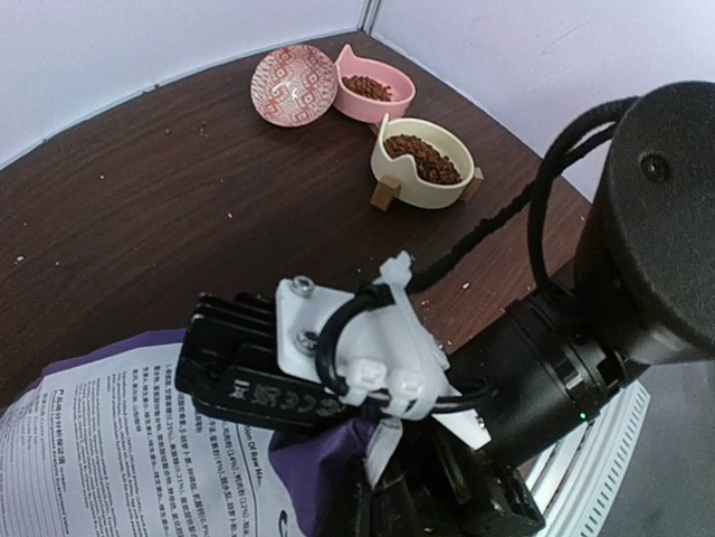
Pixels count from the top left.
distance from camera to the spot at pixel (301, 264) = 37.5 centimeters
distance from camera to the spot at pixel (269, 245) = 37.7 centimeters
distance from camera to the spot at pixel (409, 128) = 47.0 centimeters
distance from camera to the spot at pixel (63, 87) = 35.3 centimeters
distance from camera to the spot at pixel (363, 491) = 7.4 centimeters
